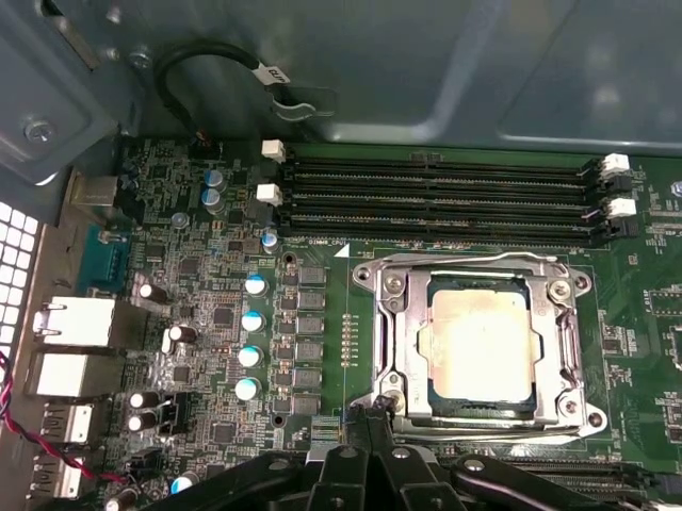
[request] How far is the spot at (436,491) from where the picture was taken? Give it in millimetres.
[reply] 84 millimetres
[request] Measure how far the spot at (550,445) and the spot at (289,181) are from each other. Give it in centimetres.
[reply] 15.1 centimetres
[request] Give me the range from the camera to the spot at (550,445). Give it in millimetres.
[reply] 165 millimetres
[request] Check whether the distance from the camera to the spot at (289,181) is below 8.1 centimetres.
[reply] nope
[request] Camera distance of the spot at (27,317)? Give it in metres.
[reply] 0.142 metres
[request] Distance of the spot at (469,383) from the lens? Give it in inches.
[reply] 6.5 inches
